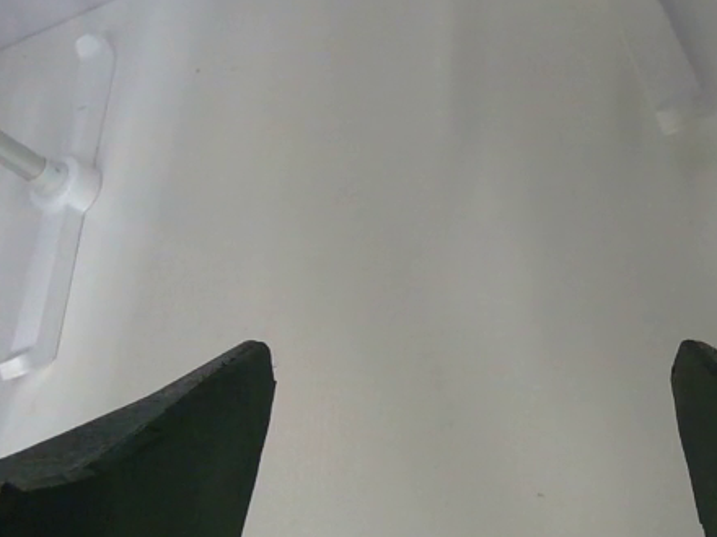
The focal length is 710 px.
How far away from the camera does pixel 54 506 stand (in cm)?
7.8

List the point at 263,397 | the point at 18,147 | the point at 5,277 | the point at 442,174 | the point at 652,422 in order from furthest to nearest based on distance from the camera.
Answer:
1. the point at 5,277
2. the point at 18,147
3. the point at 442,174
4. the point at 652,422
5. the point at 263,397

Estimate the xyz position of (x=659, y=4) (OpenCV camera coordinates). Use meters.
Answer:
(0.182, -0.161, 0.402)

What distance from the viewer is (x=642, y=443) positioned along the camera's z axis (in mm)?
324

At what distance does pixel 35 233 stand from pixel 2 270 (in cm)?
4.5

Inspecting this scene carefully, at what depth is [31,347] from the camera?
598mm

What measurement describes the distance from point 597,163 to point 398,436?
19.8 cm

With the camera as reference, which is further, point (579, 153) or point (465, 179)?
point (465, 179)

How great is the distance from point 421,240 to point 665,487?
0.213 meters

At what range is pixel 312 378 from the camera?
45.4 centimetres

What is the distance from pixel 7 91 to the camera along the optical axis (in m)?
0.871

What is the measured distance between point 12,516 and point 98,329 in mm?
546

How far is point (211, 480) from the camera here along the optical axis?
119 millimetres

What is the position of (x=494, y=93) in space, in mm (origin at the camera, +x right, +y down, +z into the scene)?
(93, -119, 468)

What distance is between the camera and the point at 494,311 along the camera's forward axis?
400 mm

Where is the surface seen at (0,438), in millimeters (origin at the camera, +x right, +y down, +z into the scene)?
(-277, 135, 606)

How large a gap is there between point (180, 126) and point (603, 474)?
479 millimetres

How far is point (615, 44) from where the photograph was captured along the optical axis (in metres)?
0.430

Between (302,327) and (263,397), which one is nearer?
(263,397)

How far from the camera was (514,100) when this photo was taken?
45.7 cm

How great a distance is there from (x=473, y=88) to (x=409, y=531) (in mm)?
290

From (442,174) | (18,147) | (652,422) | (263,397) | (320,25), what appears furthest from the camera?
(18,147)

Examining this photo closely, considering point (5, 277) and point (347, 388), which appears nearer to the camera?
point (347, 388)
